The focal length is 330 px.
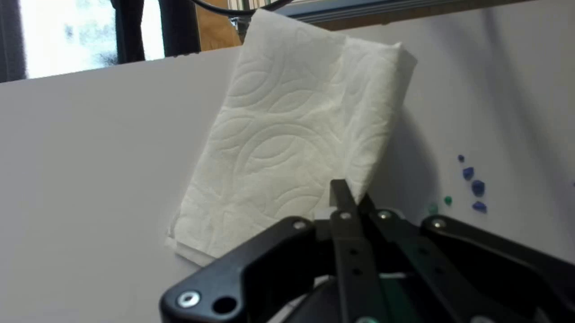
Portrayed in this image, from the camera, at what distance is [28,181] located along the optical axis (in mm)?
195

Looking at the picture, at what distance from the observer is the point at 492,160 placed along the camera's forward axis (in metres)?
0.176

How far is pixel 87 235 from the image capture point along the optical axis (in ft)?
0.627

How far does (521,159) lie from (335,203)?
10.8 centimetres

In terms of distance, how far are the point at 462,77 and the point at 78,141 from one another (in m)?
0.220

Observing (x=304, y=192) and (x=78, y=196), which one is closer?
(x=304, y=192)

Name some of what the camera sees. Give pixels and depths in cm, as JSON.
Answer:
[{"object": "white napkin", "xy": [278, 148], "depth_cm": 16.7}]

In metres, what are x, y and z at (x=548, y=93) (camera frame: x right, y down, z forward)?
(0.137, -0.037, 0.174)

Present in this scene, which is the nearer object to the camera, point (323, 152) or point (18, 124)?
point (323, 152)

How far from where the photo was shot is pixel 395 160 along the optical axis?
0.181 meters

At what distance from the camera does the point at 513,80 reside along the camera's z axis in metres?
0.175

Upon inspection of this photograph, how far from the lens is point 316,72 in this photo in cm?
16.4

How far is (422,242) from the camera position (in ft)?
0.340

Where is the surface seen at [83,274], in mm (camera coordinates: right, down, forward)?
(-119, 64, 191)

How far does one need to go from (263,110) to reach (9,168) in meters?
0.159

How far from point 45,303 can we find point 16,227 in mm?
48

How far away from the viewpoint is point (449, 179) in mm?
177
